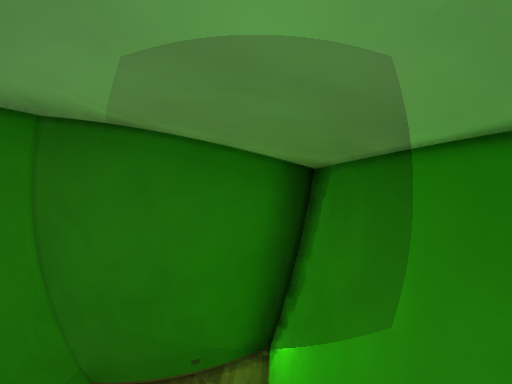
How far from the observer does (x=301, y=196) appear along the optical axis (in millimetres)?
1502

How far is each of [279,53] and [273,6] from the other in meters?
0.07

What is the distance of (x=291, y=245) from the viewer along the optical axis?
1.53 m

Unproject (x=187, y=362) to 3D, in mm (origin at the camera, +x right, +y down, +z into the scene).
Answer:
(-548, 1364, 1126)

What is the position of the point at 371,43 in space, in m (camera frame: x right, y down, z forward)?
(0.103, -0.132, 0.123)

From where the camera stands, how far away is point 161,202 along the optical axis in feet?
3.01

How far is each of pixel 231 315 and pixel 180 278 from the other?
564 mm

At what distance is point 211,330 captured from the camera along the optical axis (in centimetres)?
121.5

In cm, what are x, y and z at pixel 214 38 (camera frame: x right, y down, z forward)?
(-4.3, -16.1, 16.4)

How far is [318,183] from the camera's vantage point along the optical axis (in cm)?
133.3

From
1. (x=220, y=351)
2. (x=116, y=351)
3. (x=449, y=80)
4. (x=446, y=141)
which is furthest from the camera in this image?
(x=220, y=351)

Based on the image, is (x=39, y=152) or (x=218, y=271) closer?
(x=39, y=152)

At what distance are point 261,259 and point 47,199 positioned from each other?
1.36 metres

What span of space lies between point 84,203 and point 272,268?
4.298 ft

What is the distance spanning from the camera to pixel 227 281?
1.23 meters

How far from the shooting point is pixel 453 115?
167 mm

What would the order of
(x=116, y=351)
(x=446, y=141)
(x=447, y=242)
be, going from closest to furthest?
1. (x=447, y=242)
2. (x=446, y=141)
3. (x=116, y=351)

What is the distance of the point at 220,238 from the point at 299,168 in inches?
29.55

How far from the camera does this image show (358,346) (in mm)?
391

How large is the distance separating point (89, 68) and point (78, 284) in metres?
1.06

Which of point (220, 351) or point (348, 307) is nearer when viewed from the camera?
point (348, 307)

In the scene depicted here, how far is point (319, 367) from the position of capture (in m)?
0.55
